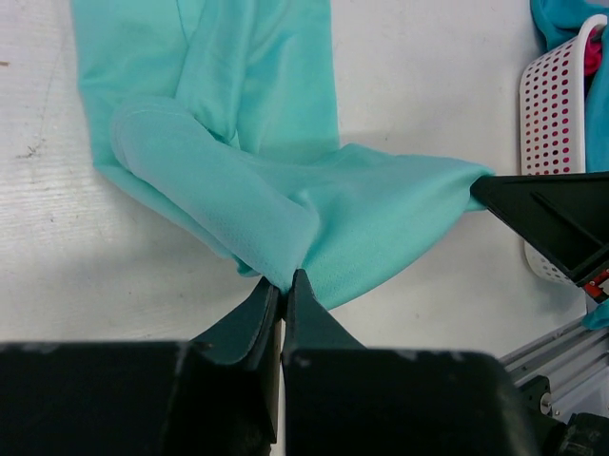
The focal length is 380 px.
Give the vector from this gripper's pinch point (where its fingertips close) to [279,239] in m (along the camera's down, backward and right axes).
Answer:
(-0.014, -0.011, -0.005)

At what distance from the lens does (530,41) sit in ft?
1.732

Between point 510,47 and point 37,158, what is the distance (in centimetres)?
56.6

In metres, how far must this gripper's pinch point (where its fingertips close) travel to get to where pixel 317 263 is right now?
0.021

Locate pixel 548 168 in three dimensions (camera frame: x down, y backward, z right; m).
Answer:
(-0.079, -0.461, 0.306)

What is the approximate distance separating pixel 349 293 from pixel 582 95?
1.403ft

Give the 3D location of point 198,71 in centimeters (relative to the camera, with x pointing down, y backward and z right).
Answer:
(-12.2, -28.3, -7.9)

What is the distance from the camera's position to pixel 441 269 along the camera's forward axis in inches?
17.07

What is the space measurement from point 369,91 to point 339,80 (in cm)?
3.8

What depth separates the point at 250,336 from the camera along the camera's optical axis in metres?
0.080

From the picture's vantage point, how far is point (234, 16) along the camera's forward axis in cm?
29.5

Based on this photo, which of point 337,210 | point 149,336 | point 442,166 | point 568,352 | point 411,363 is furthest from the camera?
point 568,352

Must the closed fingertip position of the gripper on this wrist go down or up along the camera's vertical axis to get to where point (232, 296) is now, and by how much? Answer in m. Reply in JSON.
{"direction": "down", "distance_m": 0.036}

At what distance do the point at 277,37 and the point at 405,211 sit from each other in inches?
8.53

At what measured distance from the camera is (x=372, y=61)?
38.4 cm

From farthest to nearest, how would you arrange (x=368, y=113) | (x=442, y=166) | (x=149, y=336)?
(x=368, y=113)
(x=149, y=336)
(x=442, y=166)

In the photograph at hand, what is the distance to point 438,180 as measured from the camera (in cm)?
22.5

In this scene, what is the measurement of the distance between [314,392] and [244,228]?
0.140m

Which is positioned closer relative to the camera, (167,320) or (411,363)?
(411,363)

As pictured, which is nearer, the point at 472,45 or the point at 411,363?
the point at 411,363

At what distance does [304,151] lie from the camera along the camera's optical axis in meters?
0.339

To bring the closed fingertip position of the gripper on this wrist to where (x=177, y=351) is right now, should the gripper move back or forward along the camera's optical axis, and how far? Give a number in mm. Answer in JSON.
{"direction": "back", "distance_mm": 116}

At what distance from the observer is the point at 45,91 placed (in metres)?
0.246

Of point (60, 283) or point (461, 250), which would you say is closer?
point (60, 283)

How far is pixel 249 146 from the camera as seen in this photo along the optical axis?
1.014 feet

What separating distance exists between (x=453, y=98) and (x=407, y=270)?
0.216 m

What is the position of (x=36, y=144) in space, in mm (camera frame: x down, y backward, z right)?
(-58, -244, -176)
